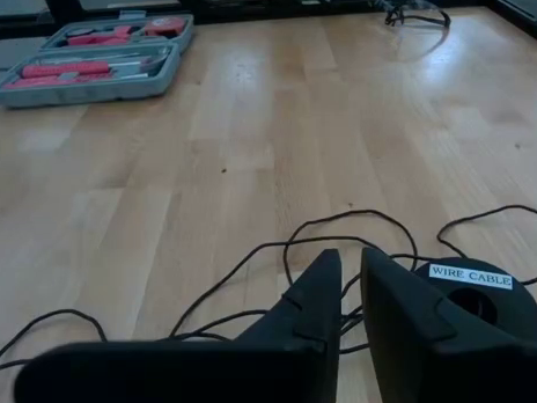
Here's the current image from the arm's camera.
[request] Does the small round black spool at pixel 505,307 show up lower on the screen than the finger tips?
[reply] yes
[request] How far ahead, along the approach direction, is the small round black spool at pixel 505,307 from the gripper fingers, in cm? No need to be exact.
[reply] 5 cm
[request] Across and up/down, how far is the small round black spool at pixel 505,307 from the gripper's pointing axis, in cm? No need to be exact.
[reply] 8 cm right, 5 cm down
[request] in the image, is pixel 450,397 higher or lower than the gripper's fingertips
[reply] lower
